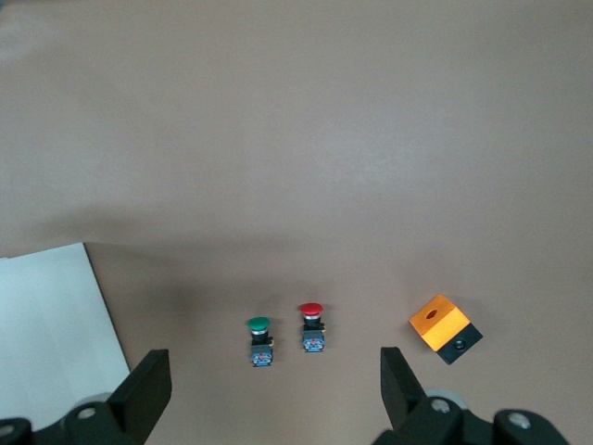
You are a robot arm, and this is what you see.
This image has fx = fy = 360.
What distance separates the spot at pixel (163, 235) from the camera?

Roughly 630 millimeters.

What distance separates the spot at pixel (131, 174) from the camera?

Roughly 621 millimeters.

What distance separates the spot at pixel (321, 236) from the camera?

Roughly 620 millimeters.

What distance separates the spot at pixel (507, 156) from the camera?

Roughly 594 millimeters.

